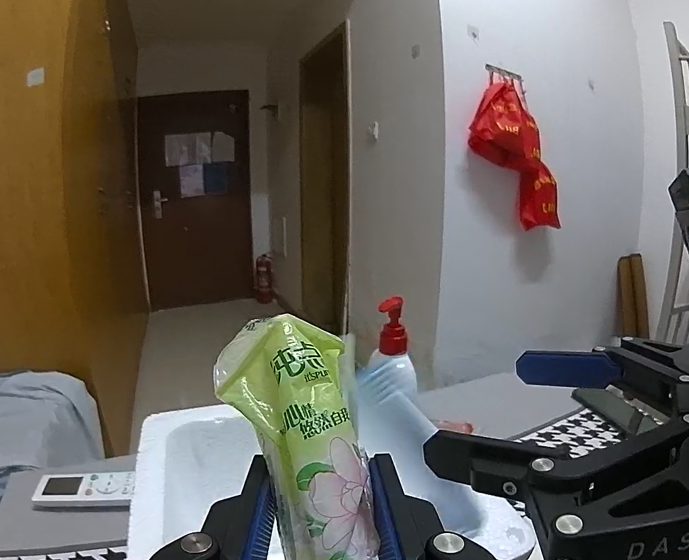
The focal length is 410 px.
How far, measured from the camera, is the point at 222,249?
3711 millimetres

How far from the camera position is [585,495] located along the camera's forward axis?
8.6 cm

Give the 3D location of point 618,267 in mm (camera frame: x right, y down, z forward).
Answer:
(1598, -156, 1991)

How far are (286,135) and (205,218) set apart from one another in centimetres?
112.3

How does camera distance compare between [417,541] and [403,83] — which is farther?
[403,83]

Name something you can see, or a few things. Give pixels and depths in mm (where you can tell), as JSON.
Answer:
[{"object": "green tissue pack", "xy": [311, 437], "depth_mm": 93}, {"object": "white foam box", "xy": [187, 496]}, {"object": "remote", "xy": [85, 489], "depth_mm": 328}]

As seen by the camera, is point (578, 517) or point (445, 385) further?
point (445, 385)

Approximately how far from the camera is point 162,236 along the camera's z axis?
345.5cm

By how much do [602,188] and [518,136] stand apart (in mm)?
851

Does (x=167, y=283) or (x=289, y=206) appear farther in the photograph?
(x=167, y=283)

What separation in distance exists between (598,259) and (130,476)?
2.237 meters

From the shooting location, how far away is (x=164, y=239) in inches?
136.34

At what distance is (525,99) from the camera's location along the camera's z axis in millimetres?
1479

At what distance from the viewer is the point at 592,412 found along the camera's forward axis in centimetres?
52.7

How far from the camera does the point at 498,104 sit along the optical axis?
4.433 ft

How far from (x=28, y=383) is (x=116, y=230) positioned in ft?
4.190

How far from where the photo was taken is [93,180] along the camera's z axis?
4.776ft

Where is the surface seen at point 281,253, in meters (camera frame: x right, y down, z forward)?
(-0.534, -0.232, 3.465)
